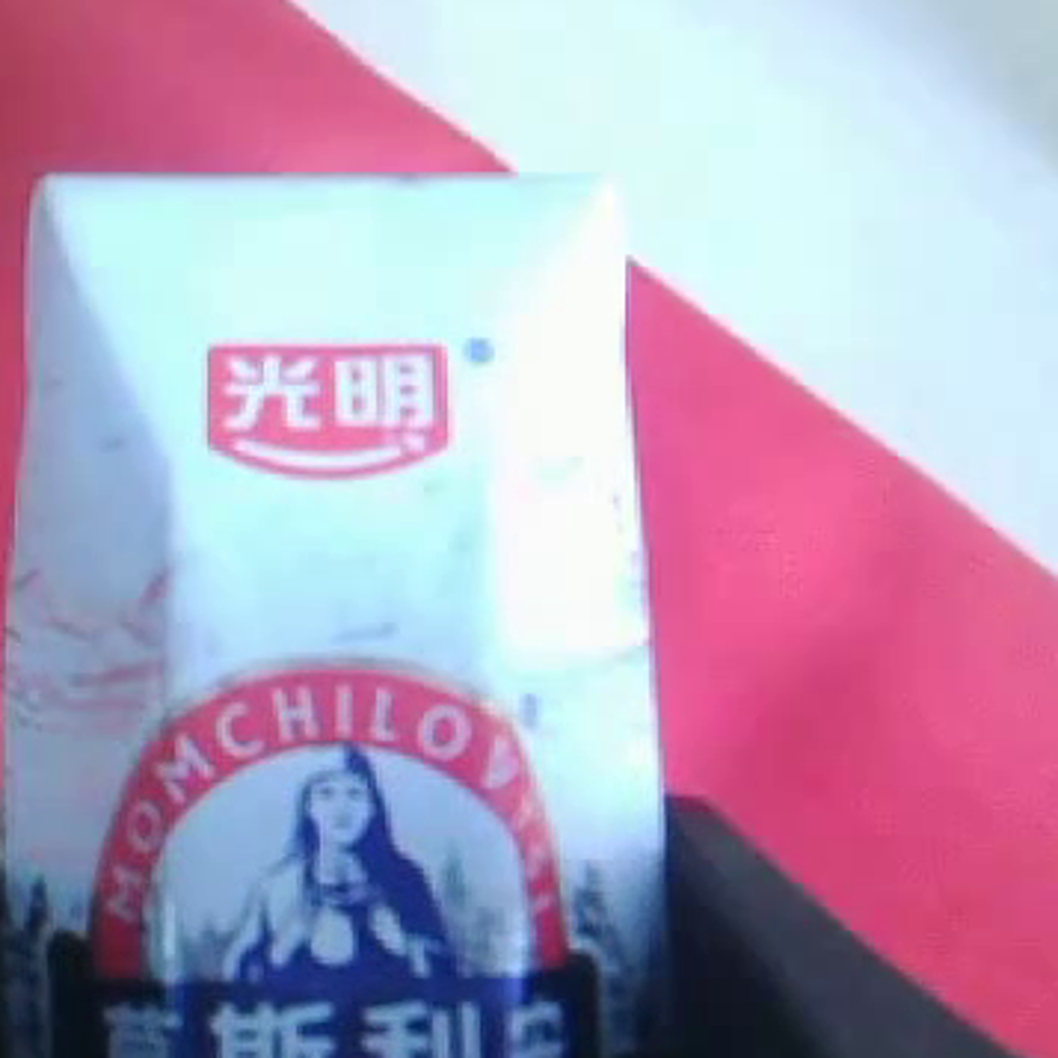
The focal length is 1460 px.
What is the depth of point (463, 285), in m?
0.104
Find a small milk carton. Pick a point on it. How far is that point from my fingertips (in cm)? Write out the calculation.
Where the fingertips would meet: pixel (343, 901), depth ≈ 12.0 cm
Small milk carton: pixel (330, 585), depth ≈ 9.4 cm
Ahead = object depth − fingertip depth = 9.4 − 12.0 = -2.6 cm
Right of the fingertips ≈ -0.1 cm
Down from the fingertips ≈ -2.8 cm
Distance = √(ahead² + right² + down²) = √((-2.6)² + (-0.1)² + (-2.8)²) = 3.8 cm
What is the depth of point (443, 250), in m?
0.105
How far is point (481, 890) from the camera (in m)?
0.089
